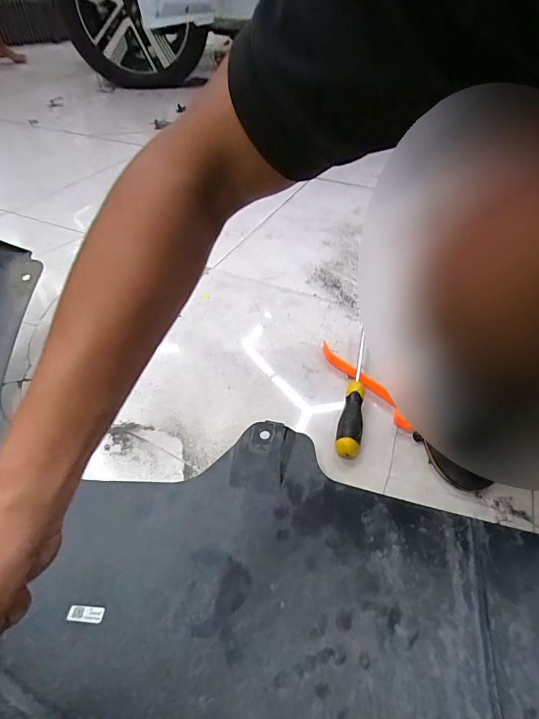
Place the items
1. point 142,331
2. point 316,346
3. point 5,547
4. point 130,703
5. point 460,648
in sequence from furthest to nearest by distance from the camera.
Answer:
point 316,346
point 460,648
point 130,703
point 142,331
point 5,547

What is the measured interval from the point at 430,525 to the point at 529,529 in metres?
0.123

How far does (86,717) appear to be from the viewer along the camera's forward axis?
11.47 inches

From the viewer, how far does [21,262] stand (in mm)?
590

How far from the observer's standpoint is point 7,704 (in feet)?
0.918

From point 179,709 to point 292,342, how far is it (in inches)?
18.63

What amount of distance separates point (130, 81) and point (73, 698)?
258.2 cm

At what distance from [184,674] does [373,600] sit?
0.182m

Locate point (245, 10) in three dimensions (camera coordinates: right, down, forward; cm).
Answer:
(-10.5, -150.8, 166.6)

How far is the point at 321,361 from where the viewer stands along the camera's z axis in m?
0.624

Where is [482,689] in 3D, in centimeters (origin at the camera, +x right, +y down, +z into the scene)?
(18.1, 28.1, 33.0)

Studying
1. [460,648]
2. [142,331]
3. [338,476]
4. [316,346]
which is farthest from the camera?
[316,346]

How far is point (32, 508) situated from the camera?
0.208 m

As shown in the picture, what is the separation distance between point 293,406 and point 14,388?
41.3 centimetres

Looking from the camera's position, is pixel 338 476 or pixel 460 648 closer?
pixel 460 648

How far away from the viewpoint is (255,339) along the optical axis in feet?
2.133

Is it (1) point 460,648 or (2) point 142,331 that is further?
(1) point 460,648

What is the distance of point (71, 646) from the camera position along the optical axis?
0.330m

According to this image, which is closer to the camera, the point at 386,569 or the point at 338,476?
the point at 386,569

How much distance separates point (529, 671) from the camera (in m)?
0.340

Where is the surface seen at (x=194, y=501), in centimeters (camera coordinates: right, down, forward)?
(-8.4, 15.8, 43.0)

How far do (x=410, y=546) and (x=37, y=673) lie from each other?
0.349m

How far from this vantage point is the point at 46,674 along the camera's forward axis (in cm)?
31.0
